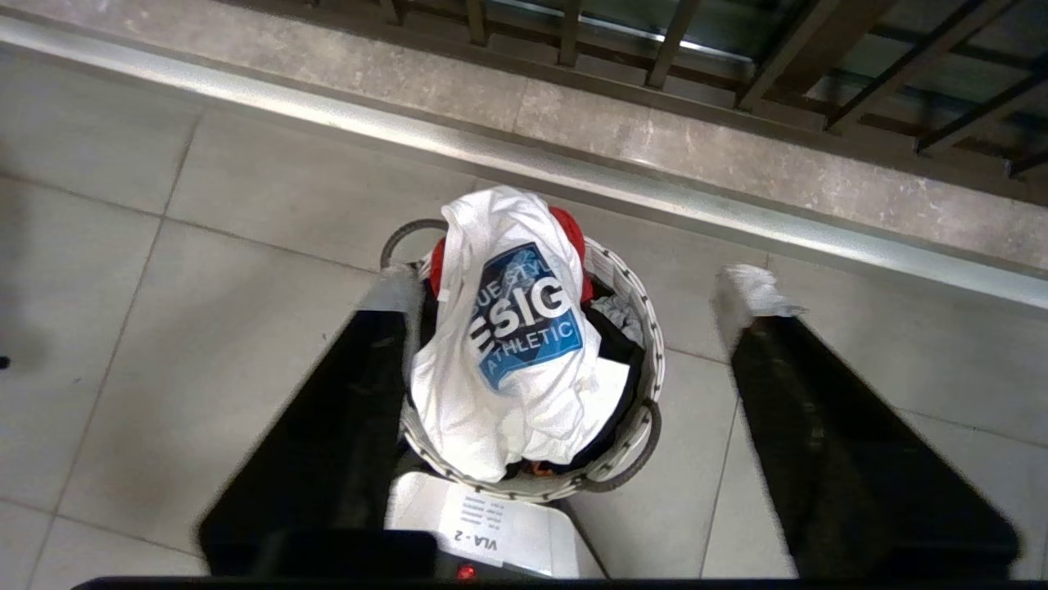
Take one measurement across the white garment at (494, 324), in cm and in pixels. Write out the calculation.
Real size ≈ 34.3 cm
Opposite edges: (456, 200), (537, 460)
Apparent size = √((537 - 456)² + (460 - 200)²) = 272 px
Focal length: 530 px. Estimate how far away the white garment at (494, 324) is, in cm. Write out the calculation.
Distance from the camera = focal length · real size / apparent size = 530 · 34.3 / 272 = 66.8 cm
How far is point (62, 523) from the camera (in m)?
1.032
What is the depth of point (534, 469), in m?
0.720
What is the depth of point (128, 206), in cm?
107.1
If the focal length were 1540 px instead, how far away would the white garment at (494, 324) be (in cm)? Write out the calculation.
Distance from the camera = focal length · real size / apparent size = 1540 · 34.3 / 272 = 194.2 cm
